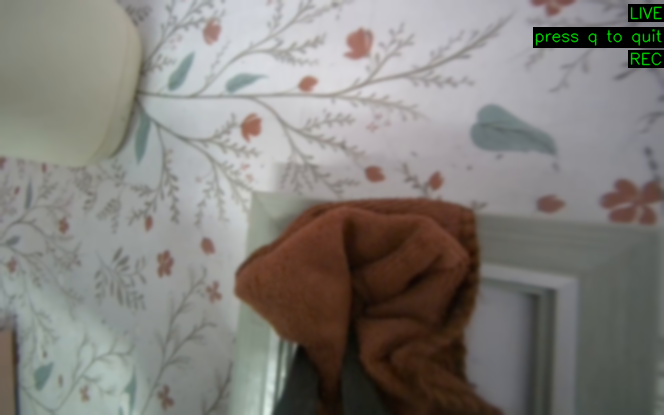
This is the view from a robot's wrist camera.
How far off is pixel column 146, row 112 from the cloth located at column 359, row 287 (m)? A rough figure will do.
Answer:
~0.20m
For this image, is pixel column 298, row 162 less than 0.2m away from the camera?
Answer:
yes
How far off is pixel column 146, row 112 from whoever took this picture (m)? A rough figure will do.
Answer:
0.18m.
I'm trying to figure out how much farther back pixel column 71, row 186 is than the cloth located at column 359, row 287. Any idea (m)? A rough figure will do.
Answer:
My estimate is 0.11m.
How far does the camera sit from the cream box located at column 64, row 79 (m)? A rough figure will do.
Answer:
0.14m or so.
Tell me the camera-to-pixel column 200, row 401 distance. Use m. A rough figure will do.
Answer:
Looks like 0.14m.
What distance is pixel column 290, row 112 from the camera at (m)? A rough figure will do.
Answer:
The camera is 0.13m from pixel column 290, row 112.
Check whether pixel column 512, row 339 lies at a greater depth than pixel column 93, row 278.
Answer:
no
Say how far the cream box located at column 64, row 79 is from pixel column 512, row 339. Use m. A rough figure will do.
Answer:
Around 0.27m.
